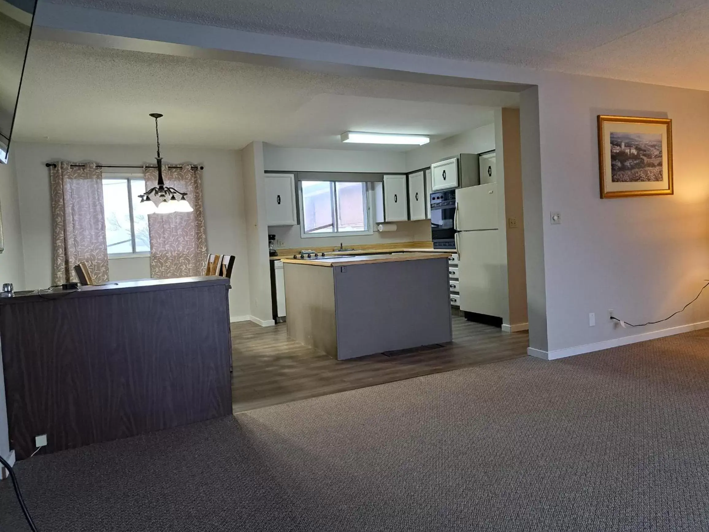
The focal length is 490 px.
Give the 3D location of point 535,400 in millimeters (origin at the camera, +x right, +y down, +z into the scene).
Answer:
(1168, 869, 3152)

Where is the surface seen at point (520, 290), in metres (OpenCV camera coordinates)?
(1.84, 0.27, 5.41)

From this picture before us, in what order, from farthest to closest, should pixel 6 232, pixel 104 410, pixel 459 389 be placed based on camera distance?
pixel 6 232 > pixel 459 389 > pixel 104 410

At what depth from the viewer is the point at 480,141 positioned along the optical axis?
252 inches

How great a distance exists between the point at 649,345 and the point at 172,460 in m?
4.04

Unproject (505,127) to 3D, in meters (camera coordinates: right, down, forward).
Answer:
(1.64, -1.50, 5.30)

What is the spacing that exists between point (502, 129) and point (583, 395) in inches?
122

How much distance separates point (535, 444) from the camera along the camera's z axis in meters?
2.51

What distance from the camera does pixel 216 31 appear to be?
9.34ft

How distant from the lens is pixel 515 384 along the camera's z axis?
3.50 m

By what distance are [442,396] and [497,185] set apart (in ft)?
9.45

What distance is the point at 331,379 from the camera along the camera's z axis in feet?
12.8

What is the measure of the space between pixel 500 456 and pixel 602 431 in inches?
25.8

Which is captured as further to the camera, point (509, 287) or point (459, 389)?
point (509, 287)

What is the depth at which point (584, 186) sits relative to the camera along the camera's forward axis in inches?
165

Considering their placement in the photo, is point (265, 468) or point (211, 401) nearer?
point (265, 468)

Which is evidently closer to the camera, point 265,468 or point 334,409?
point 265,468

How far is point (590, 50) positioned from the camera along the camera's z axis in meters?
3.61

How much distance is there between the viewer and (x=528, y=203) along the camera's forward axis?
416 cm

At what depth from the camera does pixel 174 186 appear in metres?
6.54

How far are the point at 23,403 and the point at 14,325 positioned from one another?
1.42 feet

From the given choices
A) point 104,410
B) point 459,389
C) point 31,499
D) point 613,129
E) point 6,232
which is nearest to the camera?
point 31,499

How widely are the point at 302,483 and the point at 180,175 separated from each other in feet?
17.4
